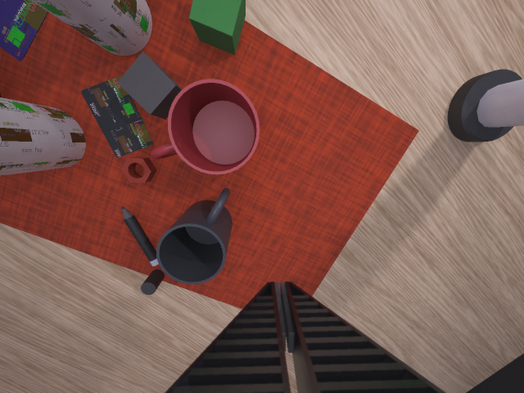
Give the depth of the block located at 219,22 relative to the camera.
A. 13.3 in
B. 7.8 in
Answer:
B
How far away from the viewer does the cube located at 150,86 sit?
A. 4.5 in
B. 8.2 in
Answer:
B
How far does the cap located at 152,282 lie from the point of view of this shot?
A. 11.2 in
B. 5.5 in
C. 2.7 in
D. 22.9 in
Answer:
A
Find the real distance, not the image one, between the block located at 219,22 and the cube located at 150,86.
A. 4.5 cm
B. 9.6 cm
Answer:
B
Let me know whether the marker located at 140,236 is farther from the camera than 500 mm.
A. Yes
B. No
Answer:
B
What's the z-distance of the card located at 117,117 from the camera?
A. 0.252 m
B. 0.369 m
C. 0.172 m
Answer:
A
